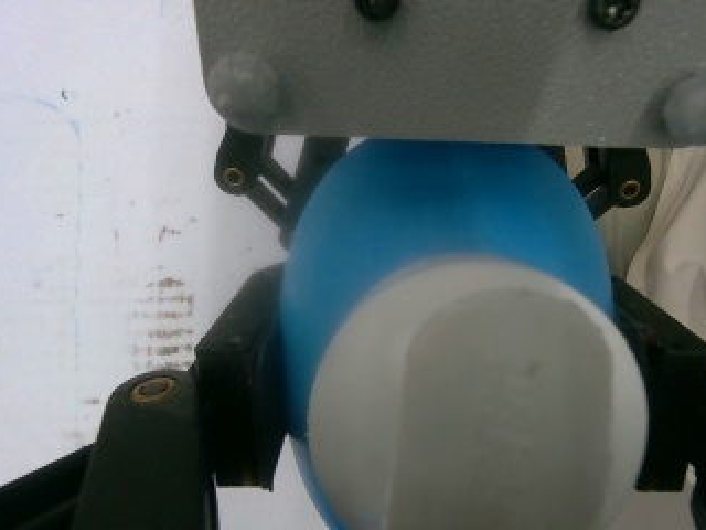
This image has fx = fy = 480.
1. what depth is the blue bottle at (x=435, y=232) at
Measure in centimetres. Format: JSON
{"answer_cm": 7.0}
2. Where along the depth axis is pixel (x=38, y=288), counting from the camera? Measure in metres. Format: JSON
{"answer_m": 0.332}
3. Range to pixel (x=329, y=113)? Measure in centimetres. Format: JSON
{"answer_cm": 6.0}
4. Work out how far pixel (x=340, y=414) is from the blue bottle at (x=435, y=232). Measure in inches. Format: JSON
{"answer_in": 1.1}
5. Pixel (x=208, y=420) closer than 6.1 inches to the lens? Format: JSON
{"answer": true}
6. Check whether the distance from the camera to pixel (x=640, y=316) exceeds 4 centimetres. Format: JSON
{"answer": true}
